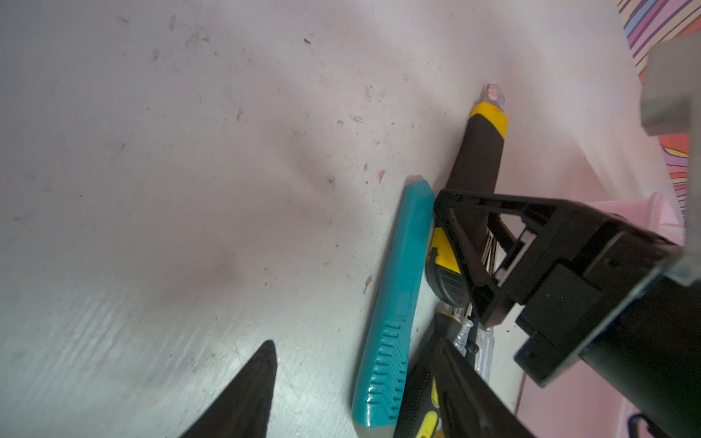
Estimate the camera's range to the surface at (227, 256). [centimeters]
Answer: 11.8 cm
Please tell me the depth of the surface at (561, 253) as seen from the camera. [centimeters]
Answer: 10.1 cm
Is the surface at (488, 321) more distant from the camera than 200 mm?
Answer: no
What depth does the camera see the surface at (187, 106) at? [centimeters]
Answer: 10.8 cm
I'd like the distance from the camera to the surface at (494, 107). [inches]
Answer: 7.5 in
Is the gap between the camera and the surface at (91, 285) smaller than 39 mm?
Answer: no
